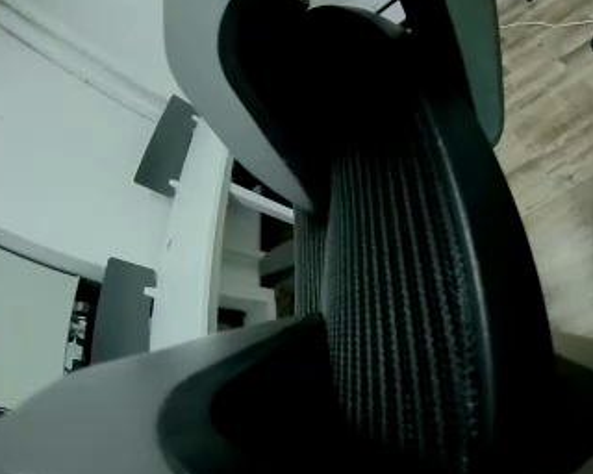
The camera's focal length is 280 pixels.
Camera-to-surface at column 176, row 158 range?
1.80 metres
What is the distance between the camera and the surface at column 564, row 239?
0.71 metres
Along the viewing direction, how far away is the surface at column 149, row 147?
1.68 metres
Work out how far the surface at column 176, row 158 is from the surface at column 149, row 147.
0.19 metres
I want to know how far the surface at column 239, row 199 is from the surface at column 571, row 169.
1.44 metres
